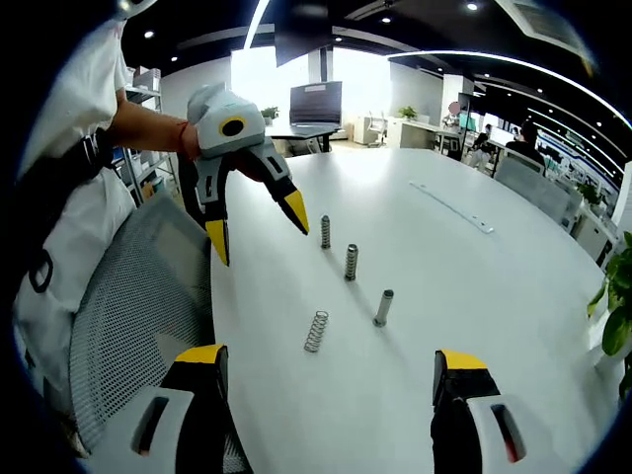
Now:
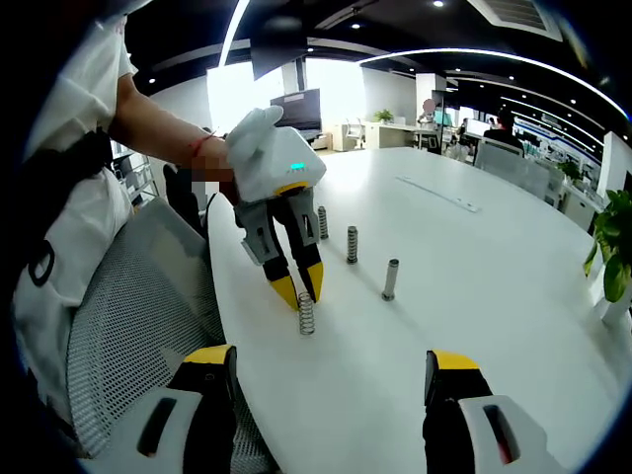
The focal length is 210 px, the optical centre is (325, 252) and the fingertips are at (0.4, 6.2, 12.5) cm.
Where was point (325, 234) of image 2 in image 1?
[327, 244]
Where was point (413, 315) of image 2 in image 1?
[403, 345]
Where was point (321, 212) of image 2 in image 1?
[324, 222]
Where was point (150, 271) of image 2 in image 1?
[150, 264]
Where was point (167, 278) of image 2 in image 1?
[167, 269]
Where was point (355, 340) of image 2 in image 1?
[342, 363]
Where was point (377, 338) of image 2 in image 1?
[363, 364]
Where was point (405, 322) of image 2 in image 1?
[394, 352]
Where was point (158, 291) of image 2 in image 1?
[158, 284]
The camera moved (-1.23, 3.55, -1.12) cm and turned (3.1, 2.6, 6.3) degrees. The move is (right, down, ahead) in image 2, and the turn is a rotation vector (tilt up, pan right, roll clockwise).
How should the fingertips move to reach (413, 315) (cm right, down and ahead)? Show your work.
In image 1: (403, 345)
Lens distortion: too large to triangulate
Estimated depth ≈ 22.6 cm
Right of the camera ≈ 10.4 cm
Down from the camera ≈ 7.5 cm
From the fingertips = (right, down, depth) − fingertips = (10.4, 7.5, 22.6) − (0.4, 6.2, 12.5) = (10.0, 1.3, 10.1) cm
Between the fingers? no
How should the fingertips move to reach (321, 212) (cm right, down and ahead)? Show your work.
In image 1: (324, 222)
Lens distortion: small
Corrected for the turn = (324, 222) rotated by (-3.1, -2.6, -6.3) degrees = (312, 234)
Parallax in y = 234 − 212 = 22 px
Pixels from centre = 234 − 252 = -18 px
Depth = (focal length × move down − pixels from centre × move ahead) ÷ parallax = (210 × 3.55 − (-18) × (-1.12)) ÷ 22 = (745.5 − 20.16) ÷ 22 = 725.34 ÷ 22 = 33.0 cm
Right of the camera = (x − centre x) × depth ÷ focal length = (321 − 325) × 33.0 ÷ 210 = -0.6 cm
Down from the camera = (y − centre y) × depth ÷ focal length = (212 − 252) × 33.0 ÷ 210 = -6.3 cm
From the fingertips = (right, down, depth) − fingertips = (-0.6, -6.3, 33.0) − (0.4, 6.2, 12.5) = (-1.0, -12.5, 20.5) cm
Between the fingers? no
